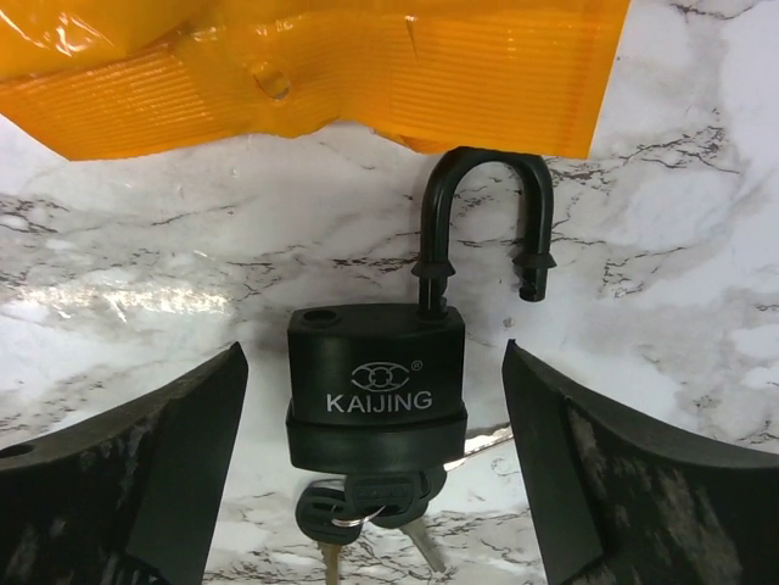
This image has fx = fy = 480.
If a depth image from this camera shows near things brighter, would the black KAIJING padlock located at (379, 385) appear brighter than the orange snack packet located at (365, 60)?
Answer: No
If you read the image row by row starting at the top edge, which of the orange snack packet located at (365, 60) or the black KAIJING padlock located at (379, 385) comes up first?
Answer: The orange snack packet
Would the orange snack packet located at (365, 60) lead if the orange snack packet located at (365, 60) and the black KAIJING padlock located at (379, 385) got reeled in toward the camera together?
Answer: Yes
